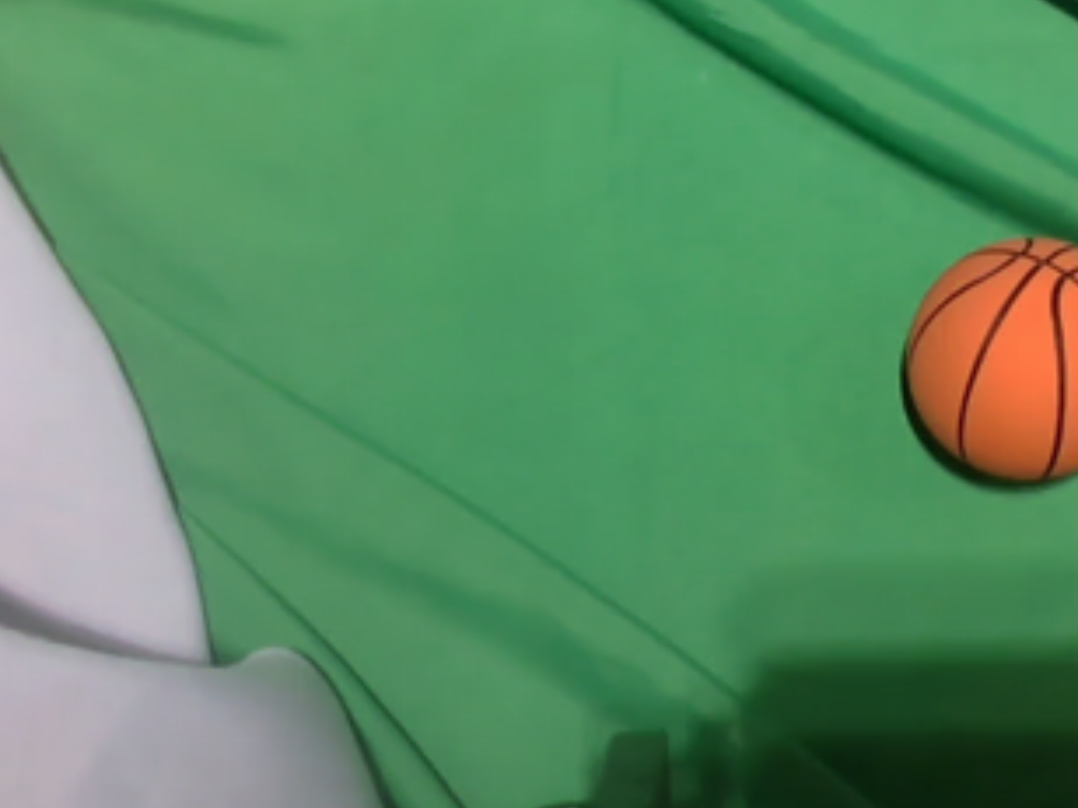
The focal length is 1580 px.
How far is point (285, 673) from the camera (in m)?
0.405
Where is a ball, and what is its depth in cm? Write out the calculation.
Position in the image: (1030, 362)
Endpoints: (1029, 239), (1029, 480)
Size in pixels = 480 - 239 = 241 px
Physical size: about 5.8 cm
Distance = focal length * physical size / size in pixels = 1580 * 5.8 / 241 = 38.0 cm
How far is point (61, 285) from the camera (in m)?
0.418
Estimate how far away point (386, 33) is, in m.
0.425
